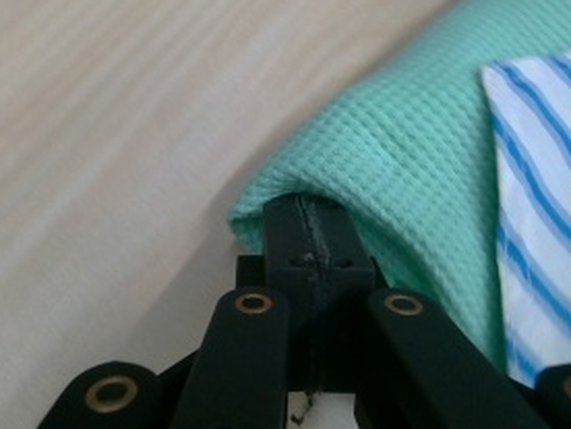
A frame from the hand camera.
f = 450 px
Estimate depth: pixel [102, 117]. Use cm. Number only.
12.1

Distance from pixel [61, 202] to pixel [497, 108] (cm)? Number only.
12.1

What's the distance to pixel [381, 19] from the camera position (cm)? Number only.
14.2

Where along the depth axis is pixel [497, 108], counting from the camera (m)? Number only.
0.128

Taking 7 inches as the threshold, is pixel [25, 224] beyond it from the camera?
No.

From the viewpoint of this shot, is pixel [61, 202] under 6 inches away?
Yes.

